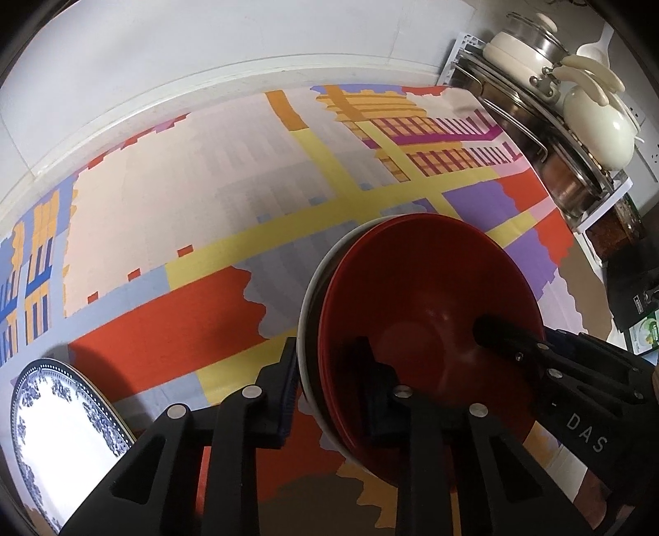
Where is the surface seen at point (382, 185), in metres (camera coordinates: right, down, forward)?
(0.053, -0.090, 0.227)

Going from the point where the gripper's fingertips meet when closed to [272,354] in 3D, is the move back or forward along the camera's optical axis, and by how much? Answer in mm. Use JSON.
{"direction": "forward", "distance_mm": 22}

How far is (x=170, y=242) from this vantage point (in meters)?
0.173

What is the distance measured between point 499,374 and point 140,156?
0.371 meters

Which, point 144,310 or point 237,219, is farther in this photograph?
point 237,219

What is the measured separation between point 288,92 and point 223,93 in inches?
3.43

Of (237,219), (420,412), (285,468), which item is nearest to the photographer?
(420,412)

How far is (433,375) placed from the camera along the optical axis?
0.461 ft

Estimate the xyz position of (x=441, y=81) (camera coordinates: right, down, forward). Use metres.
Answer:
(0.230, -0.397, 0.350)

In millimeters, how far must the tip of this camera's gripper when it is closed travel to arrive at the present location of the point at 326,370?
58

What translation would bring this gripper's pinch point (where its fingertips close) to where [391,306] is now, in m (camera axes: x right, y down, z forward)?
(0.035, -0.020, 0.004)

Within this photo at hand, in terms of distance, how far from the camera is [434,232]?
113 mm

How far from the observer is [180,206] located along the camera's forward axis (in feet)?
0.615

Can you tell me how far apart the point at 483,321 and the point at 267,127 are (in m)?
0.276

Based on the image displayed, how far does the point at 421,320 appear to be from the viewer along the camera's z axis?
14.1 cm

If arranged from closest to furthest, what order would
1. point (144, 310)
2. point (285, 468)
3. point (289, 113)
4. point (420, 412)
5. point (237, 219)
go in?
point (420, 412) < point (285, 468) < point (144, 310) < point (237, 219) < point (289, 113)

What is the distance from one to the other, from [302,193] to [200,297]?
0.120m

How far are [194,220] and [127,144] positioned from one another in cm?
17.5

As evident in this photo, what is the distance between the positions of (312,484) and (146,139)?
368 millimetres

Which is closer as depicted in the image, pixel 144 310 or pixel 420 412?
pixel 420 412

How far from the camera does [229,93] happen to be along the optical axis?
0.241 m

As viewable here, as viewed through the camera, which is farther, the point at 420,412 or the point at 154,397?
the point at 154,397

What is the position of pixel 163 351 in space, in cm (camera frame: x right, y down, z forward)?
(-11.0, 4.8, 14.0)

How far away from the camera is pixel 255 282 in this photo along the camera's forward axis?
171 millimetres

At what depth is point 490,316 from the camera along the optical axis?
12.1cm

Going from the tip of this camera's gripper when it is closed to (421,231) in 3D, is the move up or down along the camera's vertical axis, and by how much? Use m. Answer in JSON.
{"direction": "up", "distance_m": 0.057}

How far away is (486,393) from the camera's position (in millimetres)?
114
